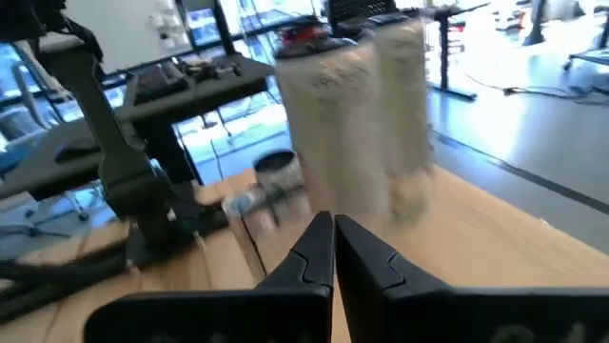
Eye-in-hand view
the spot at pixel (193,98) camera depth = 83.9cm
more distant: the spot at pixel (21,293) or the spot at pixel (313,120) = the spot at pixel (21,293)
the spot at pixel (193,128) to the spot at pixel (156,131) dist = 281.0cm
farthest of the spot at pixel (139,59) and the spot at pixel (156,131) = the spot at pixel (139,59)
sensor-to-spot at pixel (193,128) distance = 347.3cm
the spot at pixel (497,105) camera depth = 263.3cm
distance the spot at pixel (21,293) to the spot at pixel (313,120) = 59.3cm
